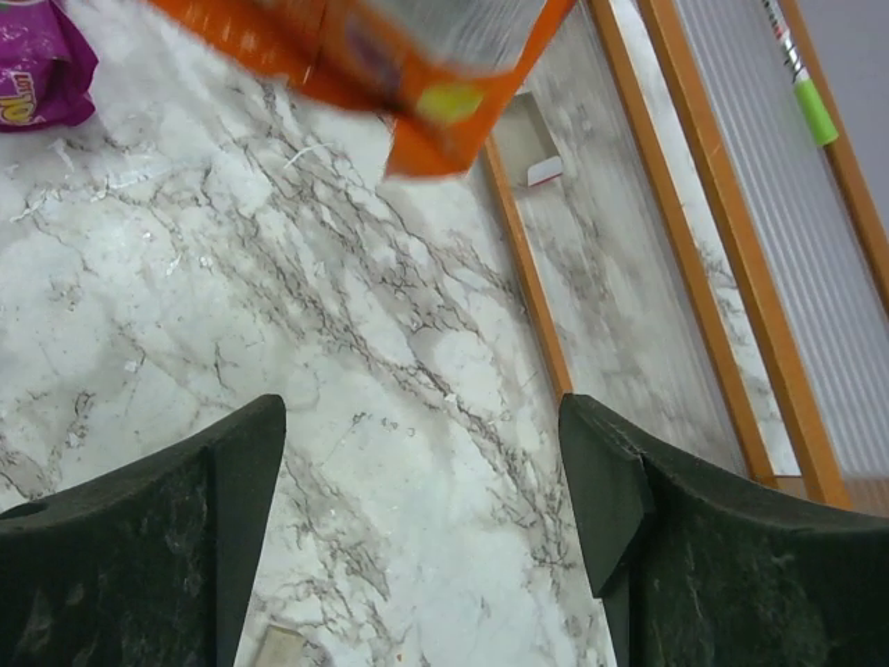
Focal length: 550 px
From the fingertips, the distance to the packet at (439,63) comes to 0.084 m.
